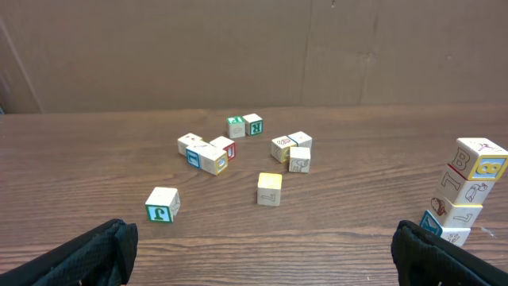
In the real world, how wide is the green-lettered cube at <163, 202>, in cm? 4.1 centimeters
